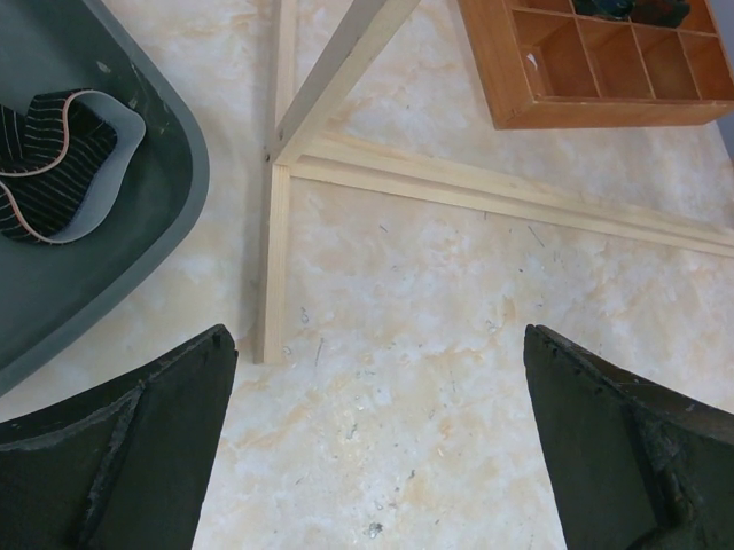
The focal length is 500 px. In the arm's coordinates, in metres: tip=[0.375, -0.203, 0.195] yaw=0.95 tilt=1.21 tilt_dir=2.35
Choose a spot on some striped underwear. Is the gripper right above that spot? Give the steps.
Striped underwear: at (7, 172)
Going straight down, the gripper lands at: (258, 386)
Error right in the picture ≈ -0.136 m
Error up in the picture ≈ 0.089 m
Picture right, in the arm's axes = (cos(yaw), sin(yaw)) = (cos(0.95), sin(0.95)) = (0.582, 0.813)
Picture up, in the arm's axes = (-sin(yaw), cos(yaw)) = (-0.813, 0.582)
Move = error right * picture right + error up * picture up = -0.136 * (0.582, 0.813) + 0.089 * (-0.813, 0.582) = (-0.152, -0.059) m
New position = tip + move = (0.375, -0.203) + (-0.152, -0.059) = (0.223, -0.262) m
Length of the move = sqrt((-0.152)^2 + (-0.059)^2) = 0.163 m
Lined up (within 0.02 m)? 0.163 >= 0.02, so no
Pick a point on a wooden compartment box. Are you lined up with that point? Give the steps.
Wooden compartment box: at (578, 71)
Going straight down, the gripper lands at: (258, 386)
Error right in the picture ≈ 0.263 m
Error up in the picture ≈ 0.293 m
Picture right, in the arm's axes = (cos(yaw), sin(yaw)) = (cos(0.95), sin(0.95)) = (0.582, 0.813)
Picture up, in the arm's axes = (-sin(yaw), cos(yaw)) = (-0.813, 0.582)
Move = error right * picture right + error up * picture up = 0.263 * (0.582, 0.813) + 0.293 * (-0.813, 0.582) = (-0.085, 0.384) m
New position = tip + move = (0.375, -0.203) + (-0.085, 0.384) = (0.290, 0.181) m
Length of the move = sqrt((-0.085)^2 + 0.384^2) = 0.393 m
Lined up (within 0.02 m)? 0.393 >= 0.02, so no
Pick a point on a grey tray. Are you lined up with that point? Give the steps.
Grey tray: at (0, 298)
Going straight down, the gripper lands at: (258, 386)
Error right in the picture ≈ -0.138 m
Error up in the picture ≈ 0.039 m
Picture right, in the arm's axes = (cos(yaw), sin(yaw)) = (cos(0.95), sin(0.95)) = (0.582, 0.813)
Picture up, in the arm's axes = (-sin(yaw), cos(yaw)) = (-0.813, 0.582)
Move = error right * picture right + error up * picture up = -0.138 * (0.582, 0.813) + 0.039 * (-0.813, 0.582) = (-0.112, -0.089) m
New position = tip + move = (0.375, -0.203) + (-0.112, -0.089) = (0.263, -0.292) m
Length of the move = sqrt((-0.112)^2 + (-0.089)^2) = 0.143 m
Lined up (within 0.02 m)? 0.143 >= 0.02, so no
